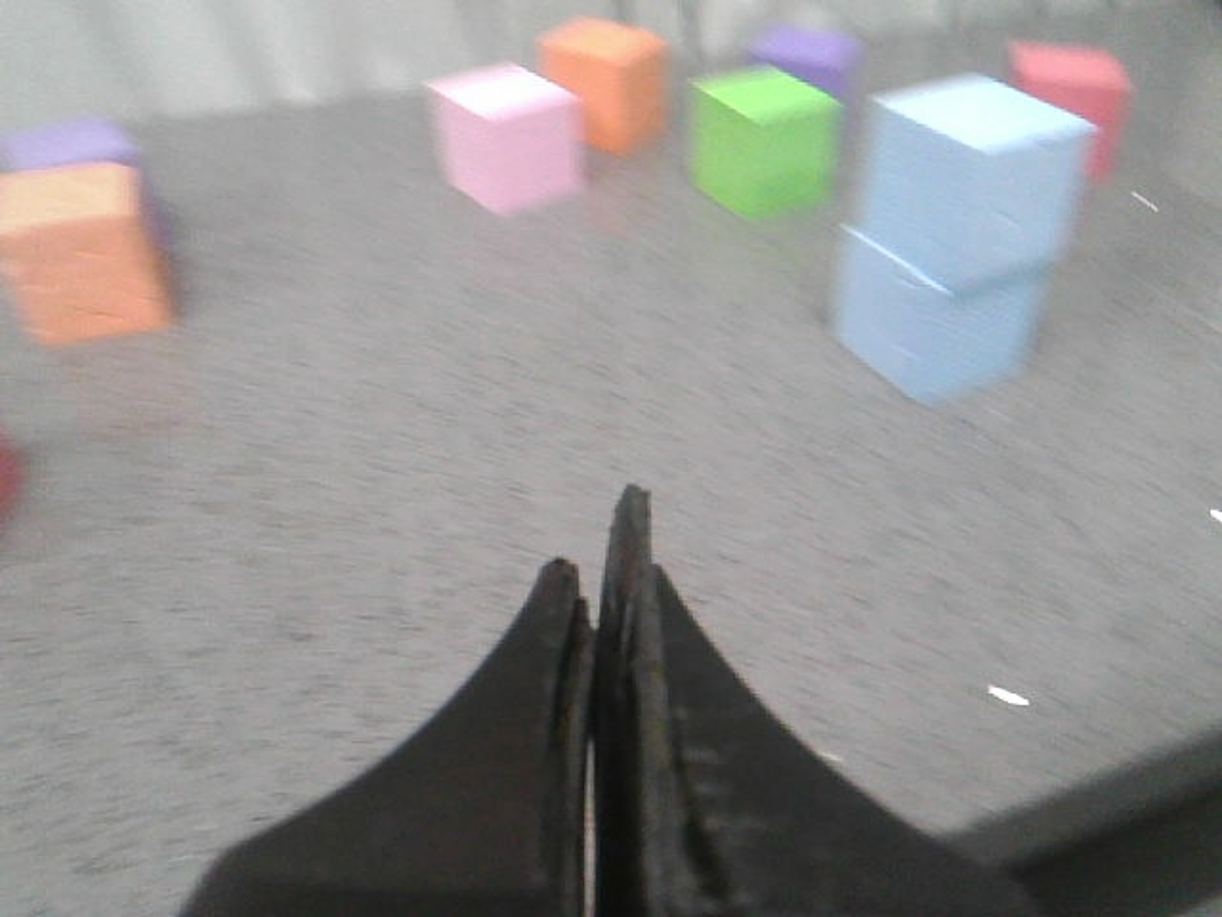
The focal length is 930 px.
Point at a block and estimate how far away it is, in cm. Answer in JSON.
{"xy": [506, 125], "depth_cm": 54.2}
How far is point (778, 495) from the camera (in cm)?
37.6
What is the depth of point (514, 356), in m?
0.453
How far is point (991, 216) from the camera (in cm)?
37.1
